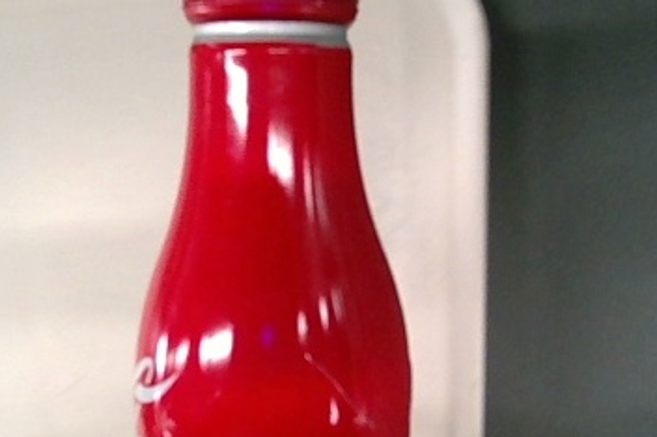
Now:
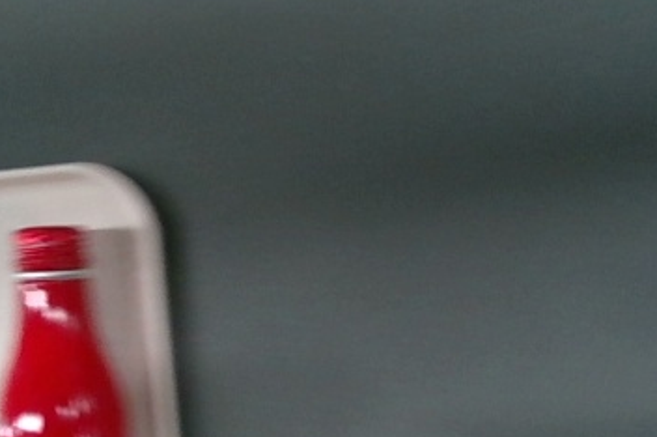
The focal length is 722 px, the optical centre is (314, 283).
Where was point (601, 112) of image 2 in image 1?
out of view
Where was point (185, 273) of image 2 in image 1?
[517, 105]
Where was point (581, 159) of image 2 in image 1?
out of view
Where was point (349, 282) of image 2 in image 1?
out of view
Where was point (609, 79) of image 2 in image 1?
out of view
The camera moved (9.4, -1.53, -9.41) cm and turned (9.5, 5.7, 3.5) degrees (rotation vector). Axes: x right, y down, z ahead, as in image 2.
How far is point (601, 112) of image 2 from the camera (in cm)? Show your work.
In image 1: out of view, so can't triangulate
Depth by eye ≈ 30.6 cm
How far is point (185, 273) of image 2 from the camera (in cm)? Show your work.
In image 1: (517, 105)
Lens distortion: small
Without the rotation = (517, 105) rotated by (-9.5, -5.7, -3.5) degrees = (430, 221)
Shift in x = 430 - 185 = 245 px
Pixels from centre = 430 - 314 = 116 px
Depth = (focal length · move right - pixels from centre · move ahead) / shift = (722 · 9.4 - 116 · (-9.41)) / 245 = (6786.8 - (-1091.56)) / 245 = 7878.36 / 245 = 32.2 cm
